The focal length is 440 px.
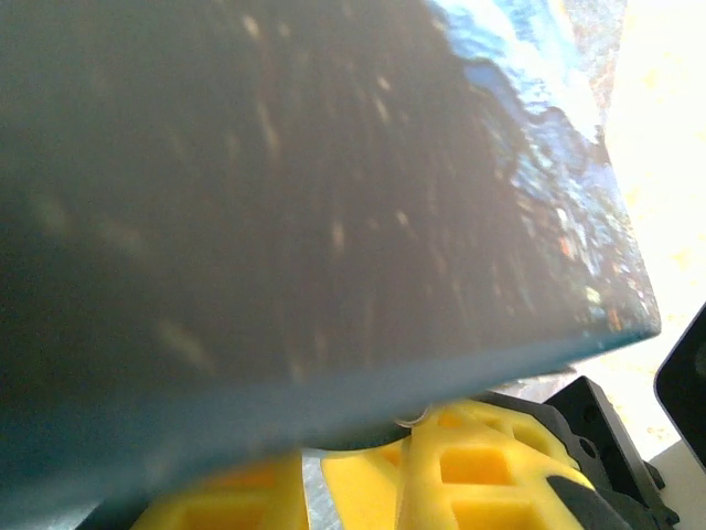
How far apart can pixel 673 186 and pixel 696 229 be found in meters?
0.056

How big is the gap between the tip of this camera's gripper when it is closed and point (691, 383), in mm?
94

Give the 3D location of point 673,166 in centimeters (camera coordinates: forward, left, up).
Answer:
(50.9, -38.6, 11.8)

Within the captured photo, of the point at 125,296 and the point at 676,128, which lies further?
the point at 676,128

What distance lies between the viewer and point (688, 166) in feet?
1.639

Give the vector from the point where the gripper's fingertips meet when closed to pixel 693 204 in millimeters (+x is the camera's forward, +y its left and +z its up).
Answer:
(404, -399, 106)

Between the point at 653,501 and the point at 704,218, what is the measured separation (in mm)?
501

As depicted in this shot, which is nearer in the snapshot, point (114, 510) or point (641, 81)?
point (114, 510)

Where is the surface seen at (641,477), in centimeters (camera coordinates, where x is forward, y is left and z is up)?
(13.0, -8.9, -6.4)

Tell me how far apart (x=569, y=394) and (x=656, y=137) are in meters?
0.509

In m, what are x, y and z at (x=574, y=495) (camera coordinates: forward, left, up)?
(0.058, -0.031, -0.031)

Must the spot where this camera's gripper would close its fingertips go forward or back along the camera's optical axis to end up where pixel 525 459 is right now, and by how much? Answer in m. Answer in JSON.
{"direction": "back", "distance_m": 0.026}

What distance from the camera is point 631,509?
11.5cm

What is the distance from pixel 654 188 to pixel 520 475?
0.589 m

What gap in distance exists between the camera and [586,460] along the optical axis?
0.128 meters

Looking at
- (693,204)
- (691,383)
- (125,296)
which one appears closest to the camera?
(125,296)

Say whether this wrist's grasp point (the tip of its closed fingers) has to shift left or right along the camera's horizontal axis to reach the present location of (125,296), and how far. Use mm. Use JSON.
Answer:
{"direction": "left", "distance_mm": 23}

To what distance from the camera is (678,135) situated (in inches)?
19.92

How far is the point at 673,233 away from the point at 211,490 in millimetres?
609

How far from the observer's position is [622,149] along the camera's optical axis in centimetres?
54.4

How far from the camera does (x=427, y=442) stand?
74mm

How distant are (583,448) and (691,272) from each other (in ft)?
1.602

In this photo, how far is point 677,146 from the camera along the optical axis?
0.507 m

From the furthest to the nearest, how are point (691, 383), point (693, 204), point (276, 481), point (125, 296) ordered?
point (693, 204) > point (691, 383) > point (276, 481) > point (125, 296)

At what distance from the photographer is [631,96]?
53.7 cm

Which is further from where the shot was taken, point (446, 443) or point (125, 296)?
point (446, 443)

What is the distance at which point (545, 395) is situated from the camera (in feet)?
1.505
